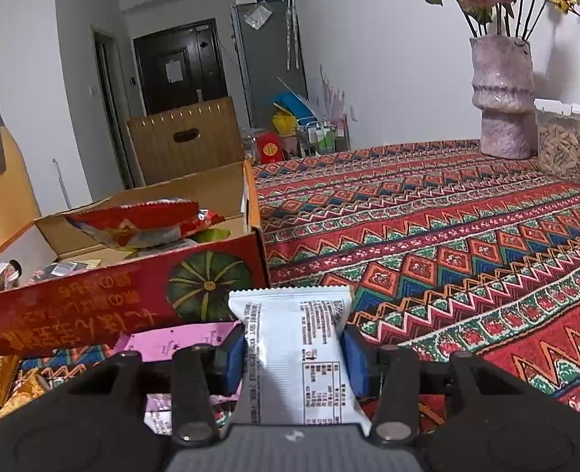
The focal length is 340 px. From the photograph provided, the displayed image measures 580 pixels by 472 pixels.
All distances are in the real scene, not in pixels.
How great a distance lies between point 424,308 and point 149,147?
109.5 cm

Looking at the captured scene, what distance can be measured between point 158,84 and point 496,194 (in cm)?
479.8

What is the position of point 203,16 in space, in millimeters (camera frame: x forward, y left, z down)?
(3814, 1193, -3020)

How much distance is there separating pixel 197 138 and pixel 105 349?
1020 millimetres

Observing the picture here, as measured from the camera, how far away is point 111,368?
0.08m

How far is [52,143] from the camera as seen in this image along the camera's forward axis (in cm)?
222.8

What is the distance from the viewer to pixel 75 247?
0.41 m

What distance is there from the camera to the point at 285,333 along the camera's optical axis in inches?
4.89

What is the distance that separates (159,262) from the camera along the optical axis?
0.646 ft

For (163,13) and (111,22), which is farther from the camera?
(163,13)

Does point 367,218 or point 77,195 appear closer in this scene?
point 367,218

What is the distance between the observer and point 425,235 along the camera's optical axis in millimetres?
312

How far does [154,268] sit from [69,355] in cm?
12.5

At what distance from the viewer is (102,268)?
19.2cm

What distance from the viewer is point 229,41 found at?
13.372 feet

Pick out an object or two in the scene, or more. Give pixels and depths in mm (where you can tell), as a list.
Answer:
- clear container (567, 147)
- box (104, 311): 206 mm
- pink packet (177, 340)
- white snack packet (295, 347): 119 mm

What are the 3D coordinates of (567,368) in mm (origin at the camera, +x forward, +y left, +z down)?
(135, -161, 74)

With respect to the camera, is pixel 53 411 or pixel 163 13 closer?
pixel 53 411
